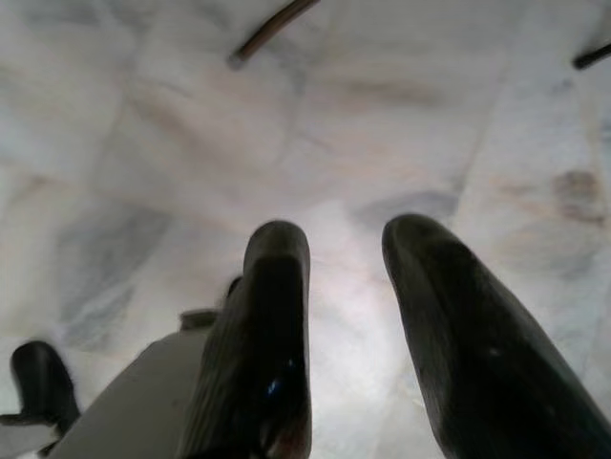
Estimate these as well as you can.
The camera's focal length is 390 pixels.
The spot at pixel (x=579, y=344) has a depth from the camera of 26.0in.
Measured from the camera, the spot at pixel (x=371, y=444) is 24.8in away.
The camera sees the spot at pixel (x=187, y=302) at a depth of 24.2in.
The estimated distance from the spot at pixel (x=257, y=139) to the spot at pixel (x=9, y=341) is 19.8in.
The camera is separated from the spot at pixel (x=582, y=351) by 26.0in.
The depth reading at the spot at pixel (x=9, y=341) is 23.8in.
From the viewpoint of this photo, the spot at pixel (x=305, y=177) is 24.6in away.
